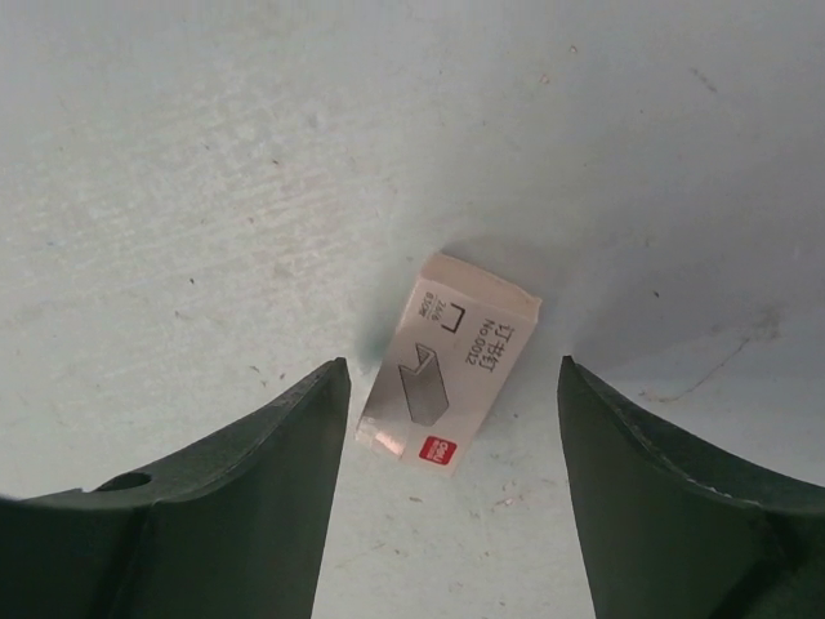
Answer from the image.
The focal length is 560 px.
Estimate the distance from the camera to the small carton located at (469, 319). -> Approximately 13 cm.
